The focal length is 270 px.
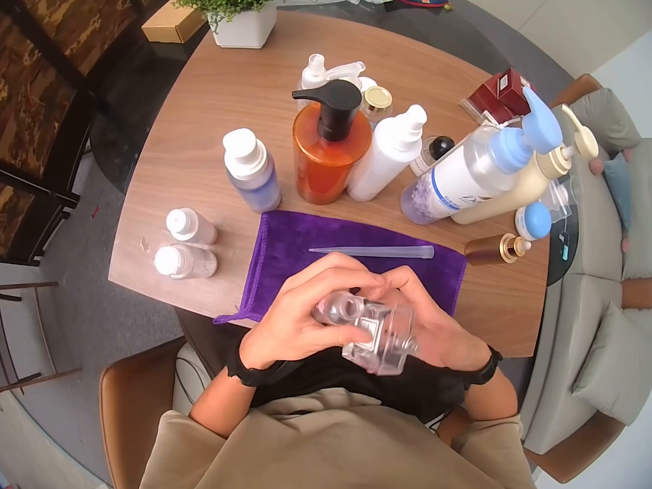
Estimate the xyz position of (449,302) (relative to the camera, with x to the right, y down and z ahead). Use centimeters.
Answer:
(17.4, 8.3, 34.3)

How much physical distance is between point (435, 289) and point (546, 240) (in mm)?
284

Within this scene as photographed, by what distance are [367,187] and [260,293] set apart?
18.2cm

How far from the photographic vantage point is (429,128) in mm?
369

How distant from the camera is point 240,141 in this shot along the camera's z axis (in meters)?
0.183

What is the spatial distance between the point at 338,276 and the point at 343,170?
13.0 cm

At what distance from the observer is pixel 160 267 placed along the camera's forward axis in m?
0.211

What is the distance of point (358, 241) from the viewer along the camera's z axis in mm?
336

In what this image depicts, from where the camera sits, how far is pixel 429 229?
13.98 inches

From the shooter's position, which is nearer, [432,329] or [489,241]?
[432,329]

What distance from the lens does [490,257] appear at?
14.10 inches

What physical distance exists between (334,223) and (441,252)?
15.6 cm

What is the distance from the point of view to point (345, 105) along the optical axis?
16.3 centimetres

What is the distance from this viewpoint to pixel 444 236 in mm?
355

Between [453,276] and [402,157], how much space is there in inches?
8.34

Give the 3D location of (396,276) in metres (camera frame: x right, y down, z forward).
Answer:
(0.066, 0.030, 0.244)

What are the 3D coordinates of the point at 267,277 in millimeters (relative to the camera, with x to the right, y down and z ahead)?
(-72, 41, 323)

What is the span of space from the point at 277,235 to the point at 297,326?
0.124m

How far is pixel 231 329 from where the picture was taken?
0.373 m

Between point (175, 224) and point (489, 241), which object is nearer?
point (175, 224)
